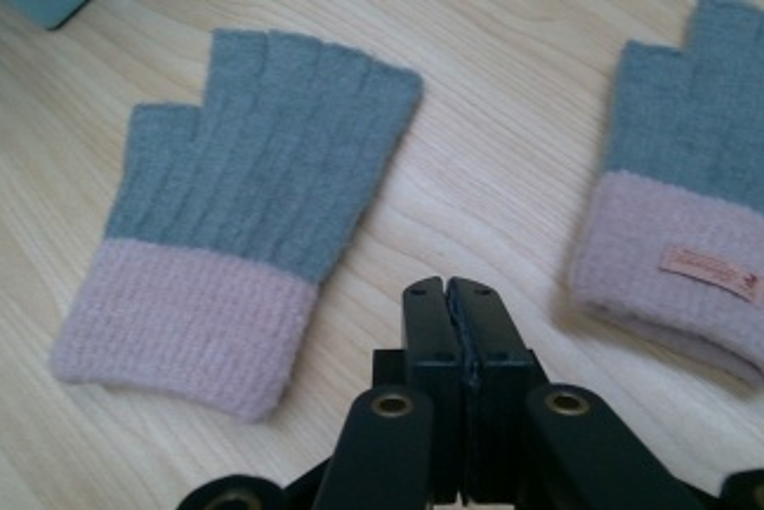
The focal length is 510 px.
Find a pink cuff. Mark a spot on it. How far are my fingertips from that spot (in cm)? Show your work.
Where the fingertips would meet: at (442, 313), depth: about 11.2 cm
Pink cuff: at (696, 272), depth: about 16.6 cm
Ahead = object depth - fingertip depth = 16.6 - 11.2 = 5.4 cm
Right of the fingertips: about 8.7 cm
Down from the fingertips: about -1.0 cm
Straight-line distance = sqrt(ahead^2 + right^2 + down^2) = sqrt(5.4^2 + 8.7^2 + (-1.0)^2) = 10.3 cm
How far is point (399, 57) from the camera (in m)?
0.222
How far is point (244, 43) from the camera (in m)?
0.221
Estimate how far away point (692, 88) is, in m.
0.197
